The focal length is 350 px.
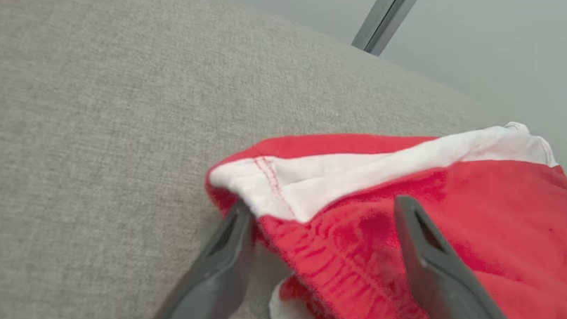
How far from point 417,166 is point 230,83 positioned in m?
0.10

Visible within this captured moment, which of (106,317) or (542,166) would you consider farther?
(542,166)

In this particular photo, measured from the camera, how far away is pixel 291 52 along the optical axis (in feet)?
0.80

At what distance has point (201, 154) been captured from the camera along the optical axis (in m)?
0.15

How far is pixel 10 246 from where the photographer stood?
0.343 feet

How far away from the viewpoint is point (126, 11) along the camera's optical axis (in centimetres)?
20.1

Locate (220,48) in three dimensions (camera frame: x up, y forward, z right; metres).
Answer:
(0.065, 0.211, -0.036)

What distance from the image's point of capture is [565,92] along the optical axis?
69.3cm

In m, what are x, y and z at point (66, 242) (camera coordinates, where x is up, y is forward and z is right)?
(-0.024, 0.110, -0.063)

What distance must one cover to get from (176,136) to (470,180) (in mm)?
158

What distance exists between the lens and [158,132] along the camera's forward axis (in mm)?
149

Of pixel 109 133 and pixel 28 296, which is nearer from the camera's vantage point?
pixel 28 296

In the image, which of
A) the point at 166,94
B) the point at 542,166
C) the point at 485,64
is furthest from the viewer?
the point at 485,64

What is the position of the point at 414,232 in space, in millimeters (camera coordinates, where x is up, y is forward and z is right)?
(-19, 85, 33)

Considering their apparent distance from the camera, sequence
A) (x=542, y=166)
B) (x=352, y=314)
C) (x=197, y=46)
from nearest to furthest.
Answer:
1. (x=352, y=314)
2. (x=197, y=46)
3. (x=542, y=166)

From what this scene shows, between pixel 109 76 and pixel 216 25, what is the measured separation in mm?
92

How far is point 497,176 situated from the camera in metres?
0.20

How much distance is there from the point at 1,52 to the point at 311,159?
0.13 m

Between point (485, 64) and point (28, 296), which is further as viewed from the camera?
point (485, 64)

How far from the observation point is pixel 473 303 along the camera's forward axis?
6.4cm

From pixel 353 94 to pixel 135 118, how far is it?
0.14 m

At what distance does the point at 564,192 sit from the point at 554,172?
0.03m

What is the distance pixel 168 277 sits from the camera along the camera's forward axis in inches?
4.47
